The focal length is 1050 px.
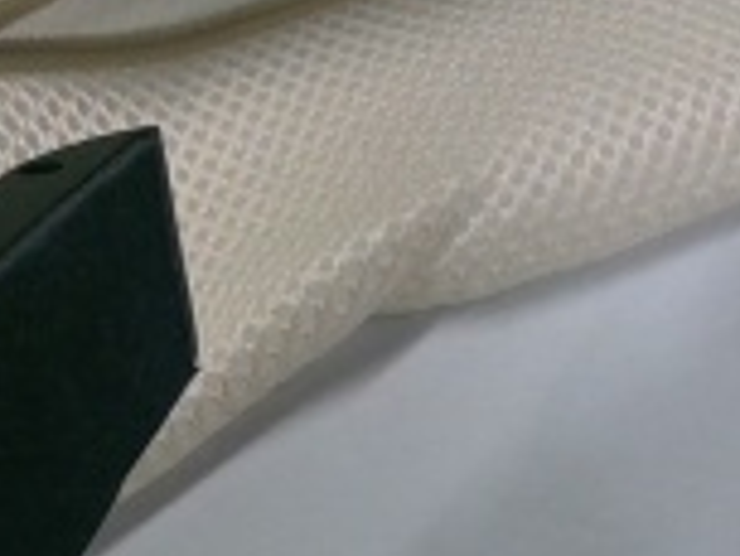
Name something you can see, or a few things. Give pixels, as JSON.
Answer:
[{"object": "mesh bag", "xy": [713, 41]}]

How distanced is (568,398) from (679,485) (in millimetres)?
20

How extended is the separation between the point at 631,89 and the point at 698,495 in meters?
0.066

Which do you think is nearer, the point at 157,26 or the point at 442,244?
the point at 442,244

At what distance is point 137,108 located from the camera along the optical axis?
18.3 cm

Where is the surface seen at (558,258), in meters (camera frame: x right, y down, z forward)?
(0.029, -0.003, 0.160)

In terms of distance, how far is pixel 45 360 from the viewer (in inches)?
3.17

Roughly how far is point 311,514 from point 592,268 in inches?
2.18

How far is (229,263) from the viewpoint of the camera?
0.165 meters

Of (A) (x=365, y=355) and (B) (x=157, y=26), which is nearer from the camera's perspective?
(A) (x=365, y=355)

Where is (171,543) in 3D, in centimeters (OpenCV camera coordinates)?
(-2.6, 3.6, 15.2)

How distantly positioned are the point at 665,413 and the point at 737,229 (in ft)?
0.112

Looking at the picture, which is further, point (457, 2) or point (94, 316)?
point (457, 2)

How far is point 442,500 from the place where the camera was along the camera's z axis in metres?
0.150

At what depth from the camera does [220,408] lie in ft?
0.502

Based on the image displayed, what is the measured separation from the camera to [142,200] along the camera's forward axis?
9.2 cm

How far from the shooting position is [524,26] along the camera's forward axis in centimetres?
18.2

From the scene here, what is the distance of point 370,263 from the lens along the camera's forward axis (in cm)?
15.7
